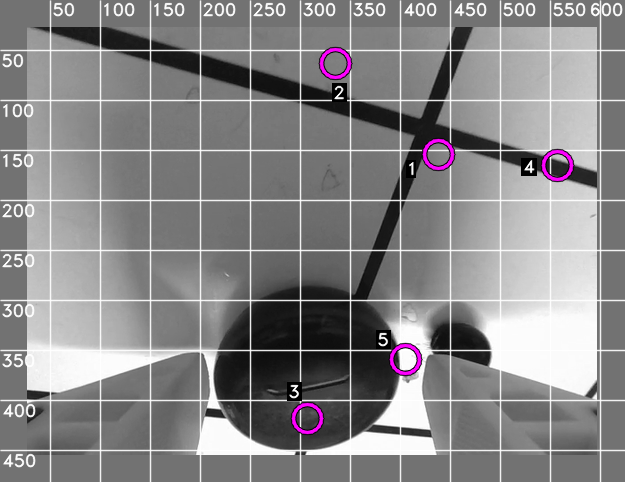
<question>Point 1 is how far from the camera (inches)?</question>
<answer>3.3 inches</answer>
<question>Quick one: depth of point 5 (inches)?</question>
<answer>4.4 inches</answer>
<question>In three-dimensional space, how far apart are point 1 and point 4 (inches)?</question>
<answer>1.3 inches</answer>
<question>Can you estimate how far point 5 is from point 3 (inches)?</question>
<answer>1.5 inches</answer>
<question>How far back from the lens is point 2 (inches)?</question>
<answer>2.9 inches</answer>
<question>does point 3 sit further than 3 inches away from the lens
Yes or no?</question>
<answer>yes</answer>
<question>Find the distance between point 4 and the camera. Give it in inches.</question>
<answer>3.5 inches</answer>
